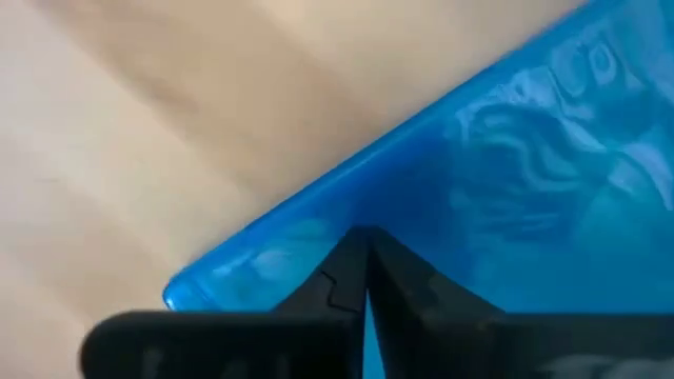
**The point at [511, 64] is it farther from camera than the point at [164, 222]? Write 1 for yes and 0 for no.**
0

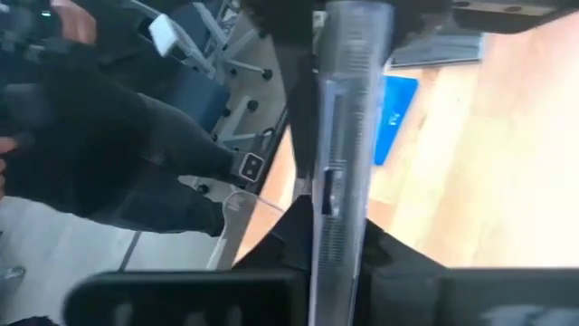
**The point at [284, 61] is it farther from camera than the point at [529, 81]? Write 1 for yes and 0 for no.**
0

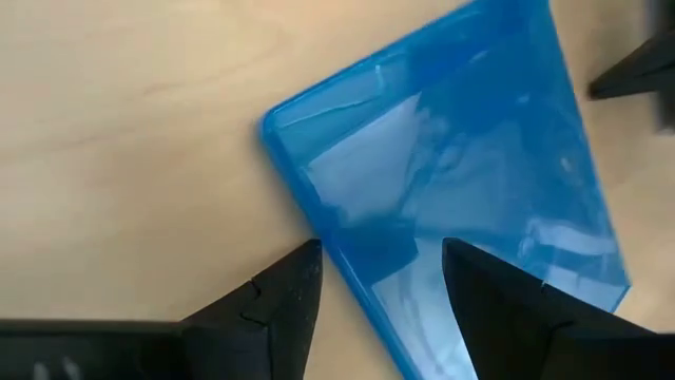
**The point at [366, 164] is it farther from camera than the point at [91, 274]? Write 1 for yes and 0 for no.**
1

